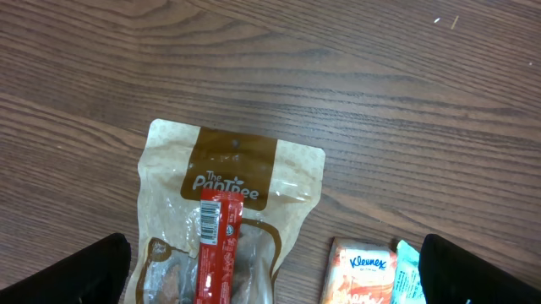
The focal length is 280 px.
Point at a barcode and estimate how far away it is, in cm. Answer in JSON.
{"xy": [209, 206], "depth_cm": 21.2}
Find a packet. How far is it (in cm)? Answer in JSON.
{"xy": [359, 279], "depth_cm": 22.3}
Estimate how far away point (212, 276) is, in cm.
20.9
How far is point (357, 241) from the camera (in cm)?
24.4
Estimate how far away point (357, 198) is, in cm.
24.9
